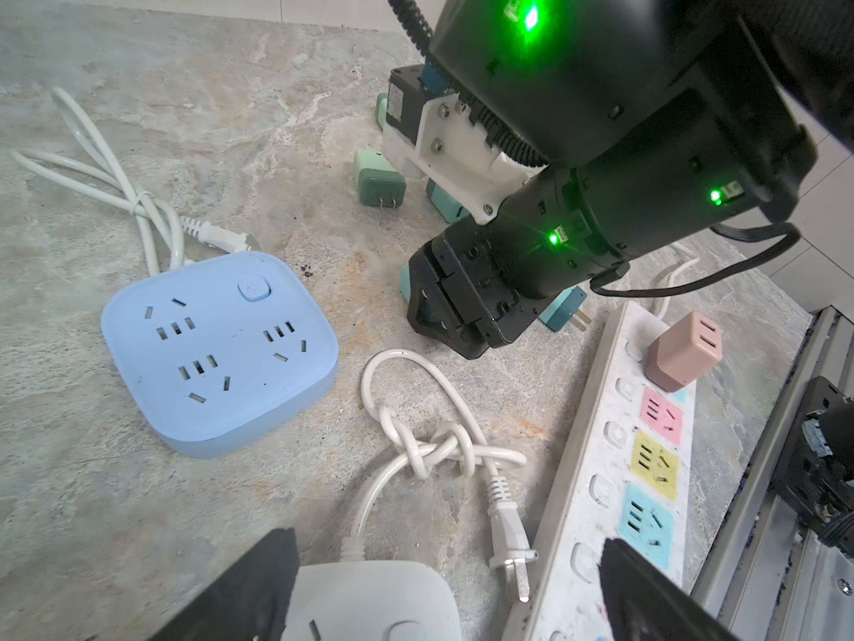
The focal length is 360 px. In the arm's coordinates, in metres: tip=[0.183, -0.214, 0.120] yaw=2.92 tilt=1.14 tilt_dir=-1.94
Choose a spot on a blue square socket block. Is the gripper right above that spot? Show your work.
Blue square socket block: at (218, 335)
Where the gripper would land: (386, 585)
Offset right in the picture ~ -0.101 m
Offset up in the picture ~ 0.104 m
Picture right, in the arm's axes = (cos(yaw), sin(yaw)) = (cos(2.92), sin(2.92)) = (-0.976, 0.220)
Picture up, in the arm's axes = (-sin(yaw), cos(yaw)) = (-0.220, -0.976)
Move = offset right * picture right + offset up * picture up = -0.101 * (-0.976, 0.220) + 0.104 * (-0.220, -0.976) = (0.076, -0.124) m
New position = tip + move = (0.183, -0.214) + (0.076, -0.124) = (0.259, -0.338) m
Length of the move = sqrt(0.076**2 + (-0.124)**2) = 0.145 m
Lined up (within 0.02 m)? 0.145 >= 0.02, so no
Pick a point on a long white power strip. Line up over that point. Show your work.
Long white power strip: at (621, 486)
Where the gripper would land: (386, 585)
Offset right in the picture ~ 0.141 m
Offset up in the picture ~ 0.050 m
Picture right, in the arm's axes = (cos(yaw), sin(yaw)) = (cos(2.92), sin(2.92)) = (-0.976, 0.220)
Picture up, in the arm's axes = (-sin(yaw), cos(yaw)) = (-0.220, -0.976)
Move = offset right * picture right + offset up * picture up = 0.141 * (-0.976, 0.220) + 0.050 * (-0.220, -0.976) = (-0.149, -0.018) m
New position = tip + move = (0.183, -0.214) + (-0.149, -0.018) = (0.034, -0.232) m
Length of the move = sqrt((-0.149)**2 + (-0.018)**2) = 0.150 m
Lined up before moving (within 0.02 m)? 0.150 >= 0.02, so no
